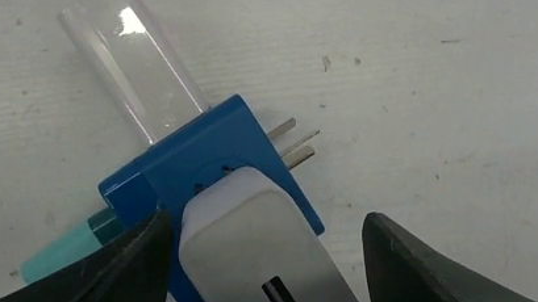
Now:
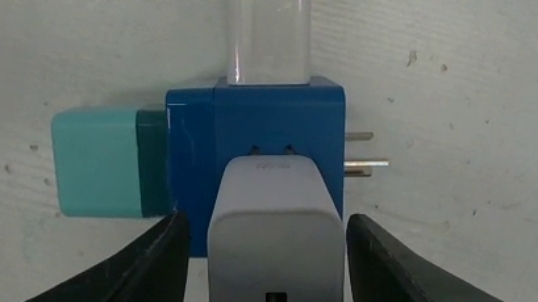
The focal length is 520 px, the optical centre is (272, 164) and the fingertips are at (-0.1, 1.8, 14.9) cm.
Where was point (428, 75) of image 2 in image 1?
[346, 73]
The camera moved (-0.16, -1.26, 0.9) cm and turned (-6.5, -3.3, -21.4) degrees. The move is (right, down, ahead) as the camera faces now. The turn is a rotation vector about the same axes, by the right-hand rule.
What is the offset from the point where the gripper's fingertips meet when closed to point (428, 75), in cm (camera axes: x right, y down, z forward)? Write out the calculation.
In image 1: (346, 73)
Lens distortion: small
Corrected for the turn = (346, 73) rotated by (6.5, 3.3, 21.4) degrees = (419, 51)
Parallax in y = 51 - 75 = -24 px
Pixels from centre = 51 - 164 = -113 px
Depth = (focal length × move down - pixels from centre × move ahead) / parallax = (520 × (-1.26) - (-113) × 0.9) / (-24) = (-655.2 - (-101.7)) / (-24) = -553.5 / (-24) = 23.1 cm
Right of the camera = (x - centre x) × depth / focal length = (428 - 272) × 23.1 / 520 = 6.9 cm
Down from the camera = (y - centre y) × depth / focal length = (75 - 164) × 23.1 / 520 = -4.0 cm
Offset = (right, down, depth) - fingertips = (6.9, -4.0, 23.1) - (-0.1, 1.8, 14.9) = (7.0, -5.8, 8.2) cm
Would the fingertips close on that exact spot? no
